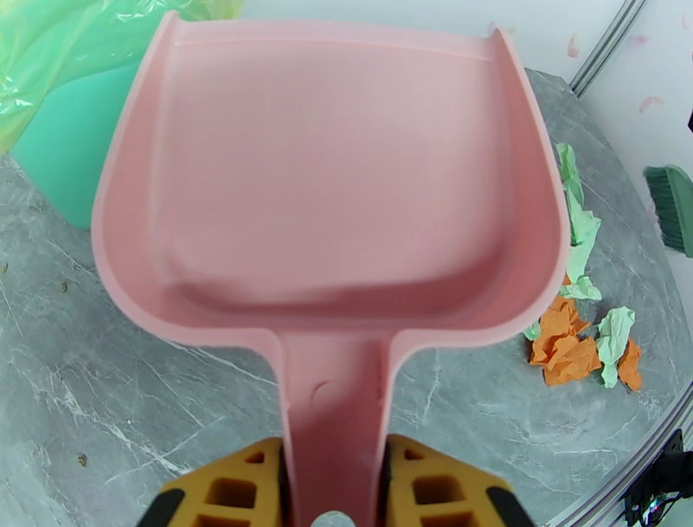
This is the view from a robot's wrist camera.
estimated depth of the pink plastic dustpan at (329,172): 11.5 centimetres
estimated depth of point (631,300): 40.0 centimetres
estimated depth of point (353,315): 11.1 centimetres
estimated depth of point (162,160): 11.0 centimetres
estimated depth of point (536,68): 59.9 centimetres
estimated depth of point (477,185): 11.6 centimetres
